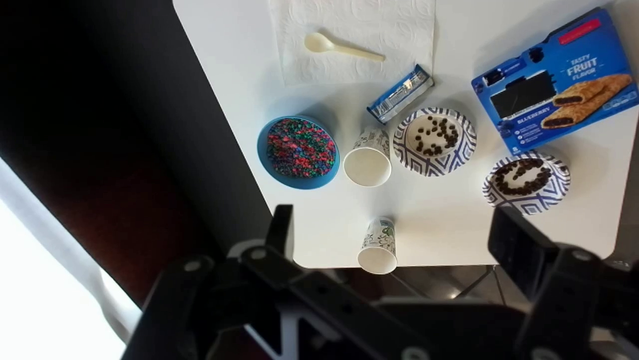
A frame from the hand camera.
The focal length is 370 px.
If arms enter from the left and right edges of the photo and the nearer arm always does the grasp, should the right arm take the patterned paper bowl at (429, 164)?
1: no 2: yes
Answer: 2
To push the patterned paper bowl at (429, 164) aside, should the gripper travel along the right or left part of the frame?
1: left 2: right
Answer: 2
